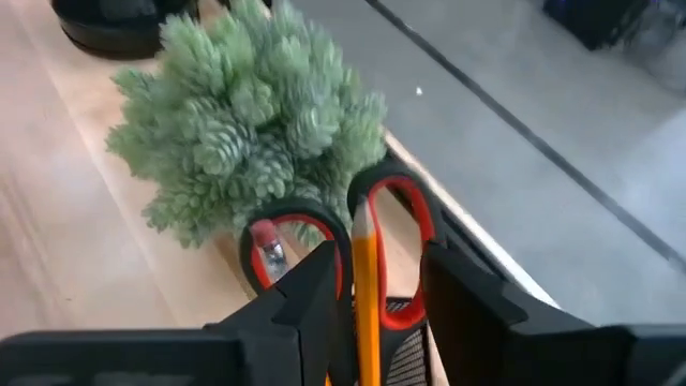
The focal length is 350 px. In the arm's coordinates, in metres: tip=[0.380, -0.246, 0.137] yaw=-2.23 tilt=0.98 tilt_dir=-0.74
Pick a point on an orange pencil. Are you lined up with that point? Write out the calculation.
Orange pencil: pixel (364, 290)
Spot straight below the gripper: (380, 263)
Gap right in the picture ≈ -0.005 m
Gap up in the picture ≈ -0.006 m
Picture right, in the arm's axes = (cos(yaw), sin(yaw)) = (cos(-2.23), sin(-2.23)) = (-0.612, -0.790)
Picture up, in the arm's axes = (-sin(yaw), cos(yaw)) = (0.790, -0.612)
Move = gap right × picture right + gap up × picture up = -0.005 × (-0.612, -0.790) + (-0.006) × (0.790, -0.612) = (-0.002, 0.008) m
Goal = tip + move = (0.380, -0.246) + (-0.002, 0.008) = (0.378, -0.238) m
Length of the move = √((-0.002)² + 0.008²) = 0.008 m
Lined up (within 0.02 m)? 0.008 < 0.02, so yes
